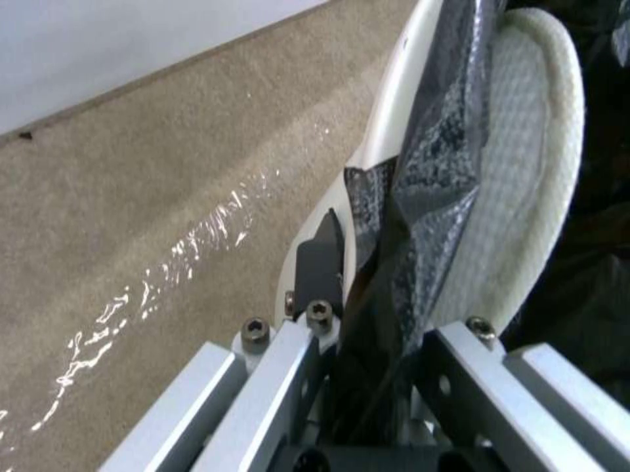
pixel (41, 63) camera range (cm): 32.5
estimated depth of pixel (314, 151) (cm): 56.3
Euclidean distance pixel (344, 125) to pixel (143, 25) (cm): 35.5
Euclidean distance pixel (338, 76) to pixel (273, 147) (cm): 23.2
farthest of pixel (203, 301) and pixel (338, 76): pixel (338, 76)
